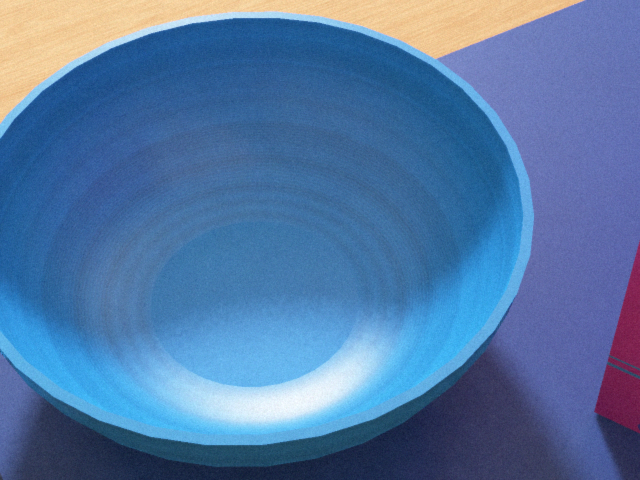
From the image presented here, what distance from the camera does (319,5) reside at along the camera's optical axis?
5.517ft

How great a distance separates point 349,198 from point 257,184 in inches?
1.24

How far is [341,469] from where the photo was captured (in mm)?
387

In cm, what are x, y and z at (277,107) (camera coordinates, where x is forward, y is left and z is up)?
(45.0, 1.4, 4.4)

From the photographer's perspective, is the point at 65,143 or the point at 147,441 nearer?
the point at 147,441

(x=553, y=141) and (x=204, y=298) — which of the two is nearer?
(x=204, y=298)

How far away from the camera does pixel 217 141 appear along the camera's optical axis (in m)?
0.450

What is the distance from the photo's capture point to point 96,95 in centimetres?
43.1

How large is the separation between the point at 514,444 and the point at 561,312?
0.168 ft

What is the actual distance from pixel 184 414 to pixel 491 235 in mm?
104

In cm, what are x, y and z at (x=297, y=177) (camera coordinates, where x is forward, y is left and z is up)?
(44.9, 0.7, 2.1)

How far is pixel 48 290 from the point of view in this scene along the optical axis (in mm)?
408

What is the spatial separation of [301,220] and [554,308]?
0.282 feet

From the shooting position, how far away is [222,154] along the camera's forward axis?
450 mm

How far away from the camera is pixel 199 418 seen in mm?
391

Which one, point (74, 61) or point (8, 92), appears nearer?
point (74, 61)

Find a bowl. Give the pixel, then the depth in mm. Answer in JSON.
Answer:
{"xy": [255, 236], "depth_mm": 438}

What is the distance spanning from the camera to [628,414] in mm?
390
